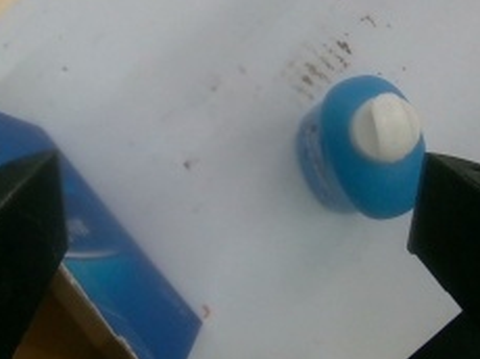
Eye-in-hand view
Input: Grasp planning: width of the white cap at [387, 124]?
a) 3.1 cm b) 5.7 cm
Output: a)
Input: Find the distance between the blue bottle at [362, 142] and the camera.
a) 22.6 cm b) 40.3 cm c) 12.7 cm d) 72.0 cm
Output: a)
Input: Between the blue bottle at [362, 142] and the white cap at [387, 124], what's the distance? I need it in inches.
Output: 0.6 in
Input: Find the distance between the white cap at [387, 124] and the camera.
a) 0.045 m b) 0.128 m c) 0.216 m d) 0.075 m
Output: c)
